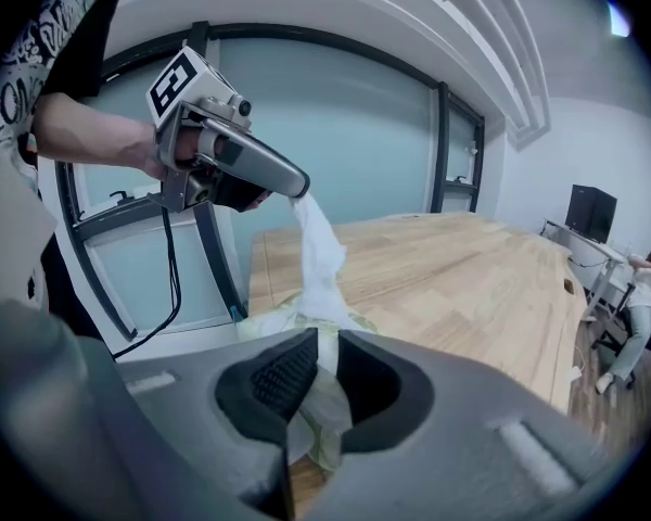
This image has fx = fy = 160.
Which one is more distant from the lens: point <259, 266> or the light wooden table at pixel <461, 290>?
point <259, 266>
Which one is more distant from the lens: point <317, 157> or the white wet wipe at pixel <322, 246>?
point <317, 157>
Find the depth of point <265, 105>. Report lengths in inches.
23.6in
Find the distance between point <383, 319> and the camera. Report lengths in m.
0.215m
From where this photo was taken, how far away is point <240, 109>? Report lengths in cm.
12.3cm
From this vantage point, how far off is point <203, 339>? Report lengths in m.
0.980m
